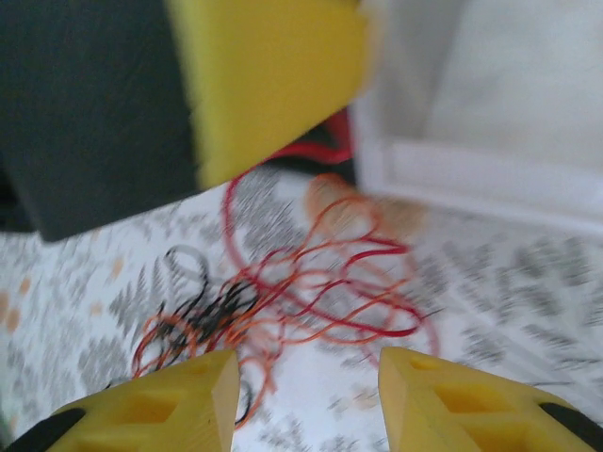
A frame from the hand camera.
Q: For a narrow frame that holds only half the photo, left or right, which half should go in so the part of the white bin at (478, 117) is included?
A: right
Q: Which way does the white bin at (478, 117) travel if it's shoved inward, toward the photo's middle, left or right?
A: left
